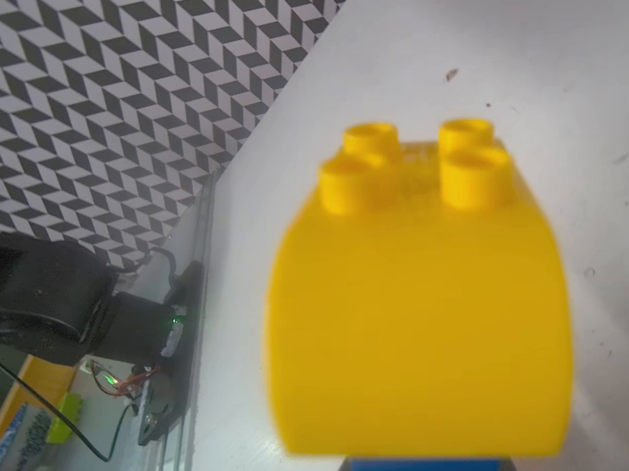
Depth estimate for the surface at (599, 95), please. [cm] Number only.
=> 12.6
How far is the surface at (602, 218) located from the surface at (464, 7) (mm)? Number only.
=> 194
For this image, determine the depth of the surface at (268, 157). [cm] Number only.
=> 41.1
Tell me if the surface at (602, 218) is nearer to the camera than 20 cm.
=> Yes
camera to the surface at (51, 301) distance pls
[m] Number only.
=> 0.334
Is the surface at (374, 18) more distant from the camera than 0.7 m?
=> No
